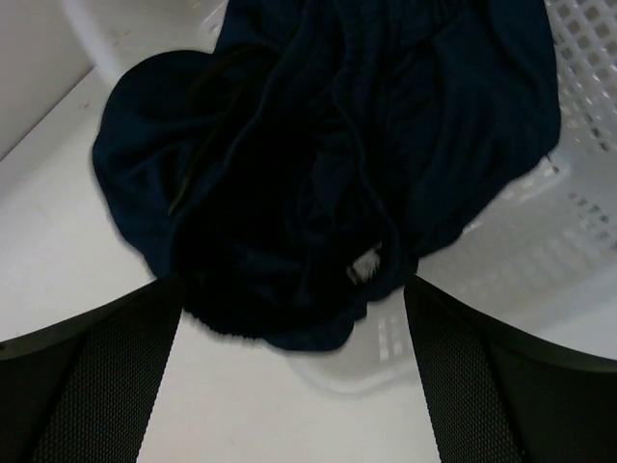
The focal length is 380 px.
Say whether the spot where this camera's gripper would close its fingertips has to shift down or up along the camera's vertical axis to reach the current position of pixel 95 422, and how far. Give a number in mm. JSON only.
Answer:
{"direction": "down", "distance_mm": 27}

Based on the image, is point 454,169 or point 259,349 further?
point 259,349

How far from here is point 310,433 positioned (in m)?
0.39

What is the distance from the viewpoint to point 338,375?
0.834 ft

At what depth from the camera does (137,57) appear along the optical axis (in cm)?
25.7

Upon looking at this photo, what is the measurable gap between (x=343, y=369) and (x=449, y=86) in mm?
193

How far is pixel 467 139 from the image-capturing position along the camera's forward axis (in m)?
0.22

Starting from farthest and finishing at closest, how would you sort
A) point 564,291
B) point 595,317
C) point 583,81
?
point 595,317
point 583,81
point 564,291

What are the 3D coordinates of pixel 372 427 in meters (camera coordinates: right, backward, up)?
(0.062, -0.365, -0.185)

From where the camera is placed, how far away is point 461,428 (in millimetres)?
94

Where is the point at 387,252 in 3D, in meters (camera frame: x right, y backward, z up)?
(0.049, -0.238, -0.009)

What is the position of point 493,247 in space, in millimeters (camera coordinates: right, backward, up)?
(130, -265, -7)

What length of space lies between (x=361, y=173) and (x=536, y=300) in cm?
12.2

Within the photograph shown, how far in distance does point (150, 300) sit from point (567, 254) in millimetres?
225

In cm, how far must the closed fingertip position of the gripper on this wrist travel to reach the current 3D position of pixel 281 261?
9.1

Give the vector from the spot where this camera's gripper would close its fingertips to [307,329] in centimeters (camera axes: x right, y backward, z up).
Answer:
(0.5, -7.2, -3.7)

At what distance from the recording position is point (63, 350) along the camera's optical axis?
77mm

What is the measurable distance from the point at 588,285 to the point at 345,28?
0.20 metres

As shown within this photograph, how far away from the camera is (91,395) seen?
8.7cm

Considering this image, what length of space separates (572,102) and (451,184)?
0.11m

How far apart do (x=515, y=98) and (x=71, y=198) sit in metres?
0.42

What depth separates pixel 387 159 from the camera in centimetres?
23.9

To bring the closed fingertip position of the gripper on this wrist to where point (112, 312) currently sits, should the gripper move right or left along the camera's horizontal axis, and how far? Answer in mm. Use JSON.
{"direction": "left", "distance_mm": 46}

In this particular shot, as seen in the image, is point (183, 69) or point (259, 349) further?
point (259, 349)

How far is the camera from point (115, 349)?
9.7cm

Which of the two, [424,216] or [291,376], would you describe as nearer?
[424,216]

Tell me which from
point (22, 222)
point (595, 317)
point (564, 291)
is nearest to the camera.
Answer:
point (564, 291)
